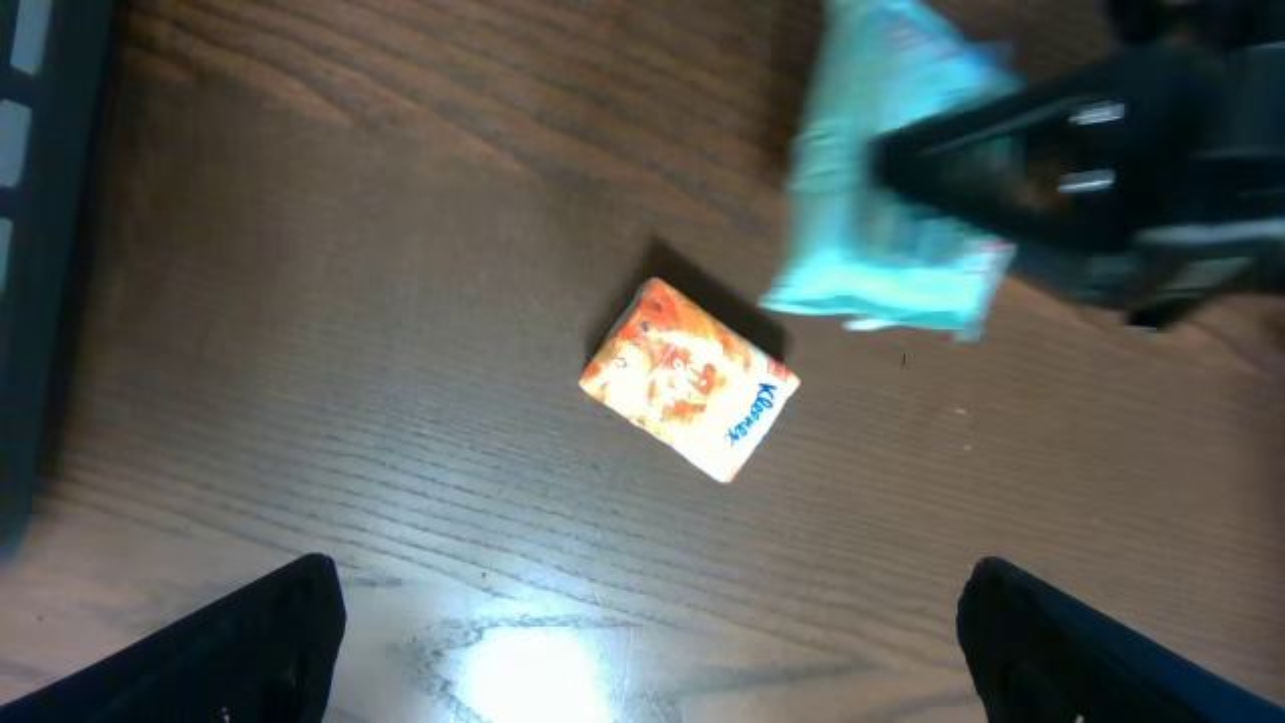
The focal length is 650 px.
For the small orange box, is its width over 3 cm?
Yep.

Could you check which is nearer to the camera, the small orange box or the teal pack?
The teal pack.

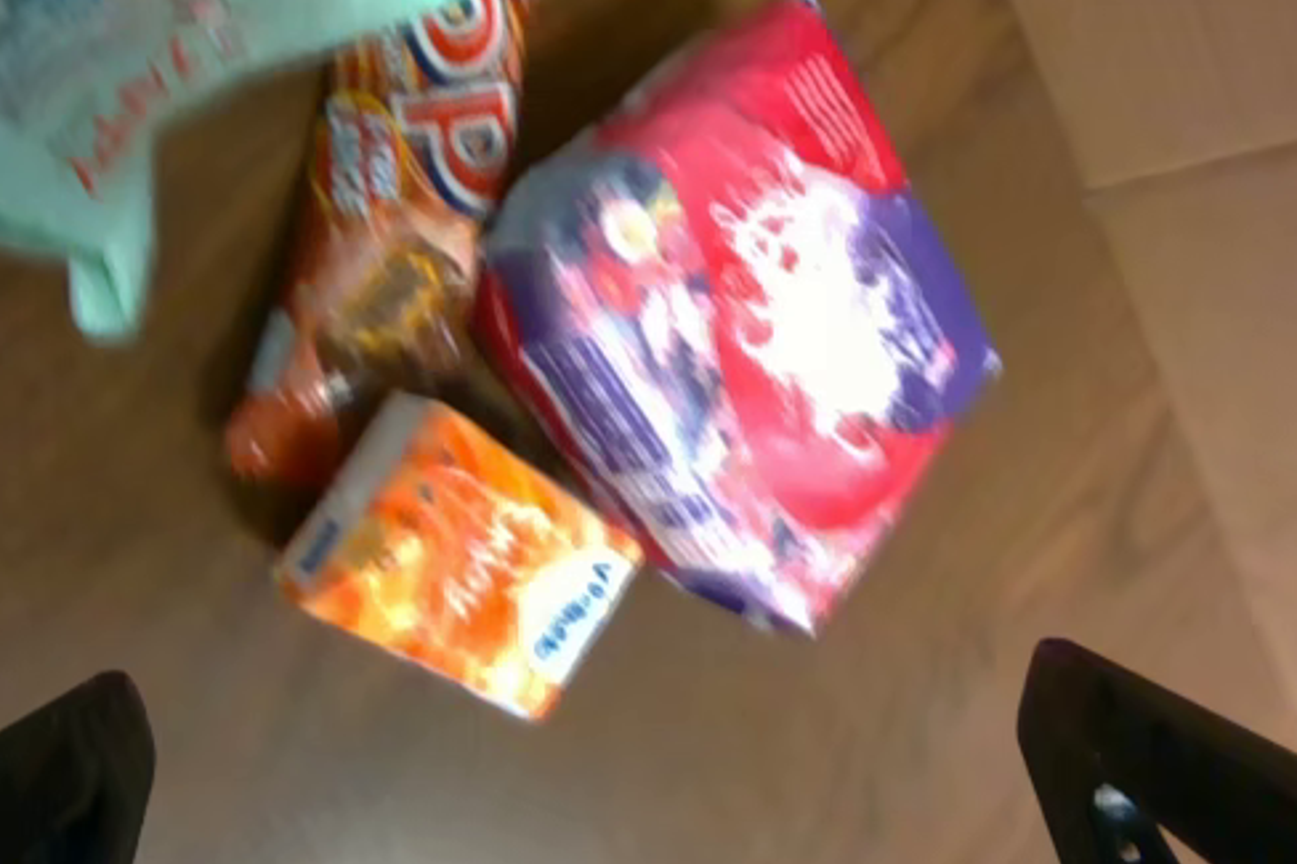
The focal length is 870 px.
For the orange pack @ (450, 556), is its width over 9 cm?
Nope.

